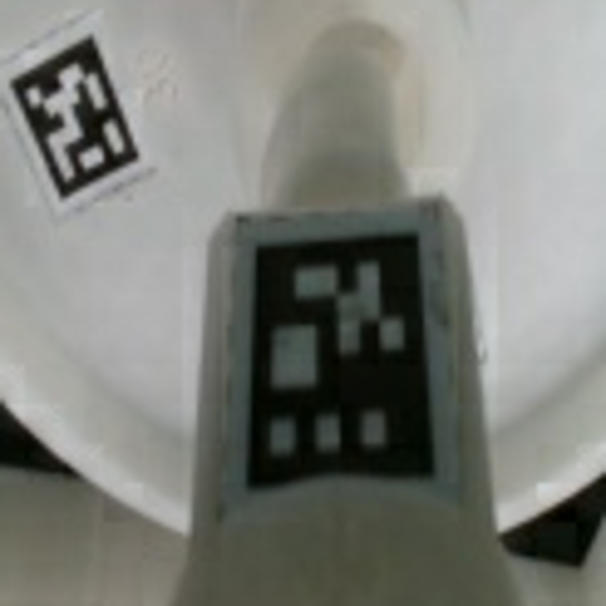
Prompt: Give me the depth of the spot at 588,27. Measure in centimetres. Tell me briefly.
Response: The camera is 16.4 cm from the spot at 588,27.

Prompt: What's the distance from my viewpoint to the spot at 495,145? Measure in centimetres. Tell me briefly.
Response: The spot at 495,145 sits about 17.7 cm away.

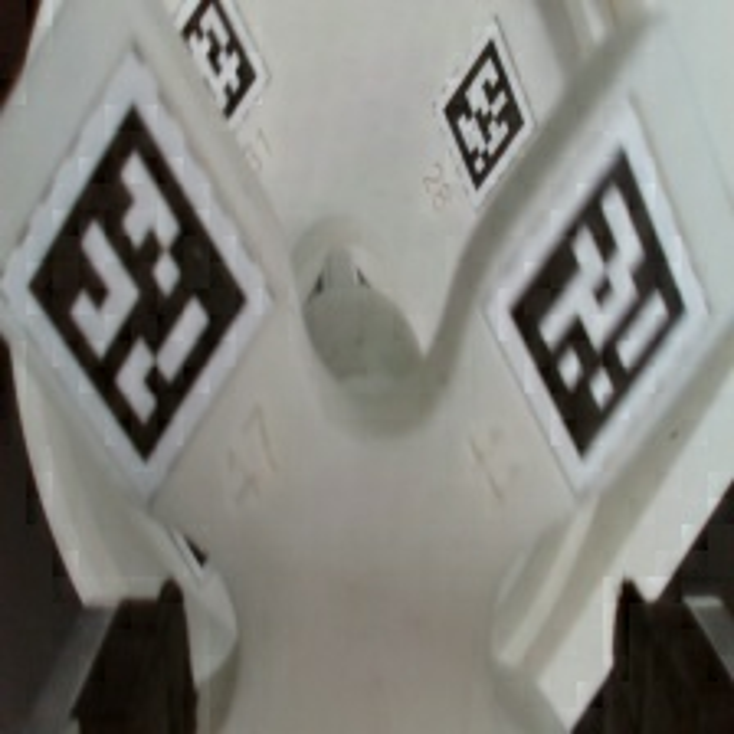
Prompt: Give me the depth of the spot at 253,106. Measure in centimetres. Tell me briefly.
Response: The camera is 16.8 cm from the spot at 253,106.

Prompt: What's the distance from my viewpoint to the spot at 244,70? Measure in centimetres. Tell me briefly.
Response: The spot at 244,70 sits about 16.6 cm away.

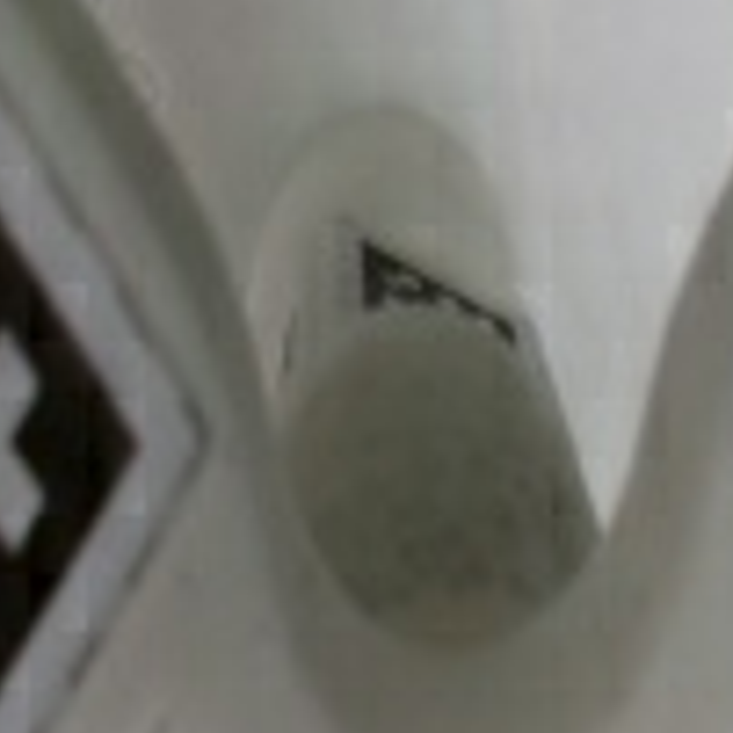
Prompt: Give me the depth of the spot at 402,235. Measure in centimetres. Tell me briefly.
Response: The camera is 14.6 cm from the spot at 402,235.

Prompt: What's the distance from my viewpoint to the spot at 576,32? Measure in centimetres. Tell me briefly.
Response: The spot at 576,32 sits about 17.0 cm away.

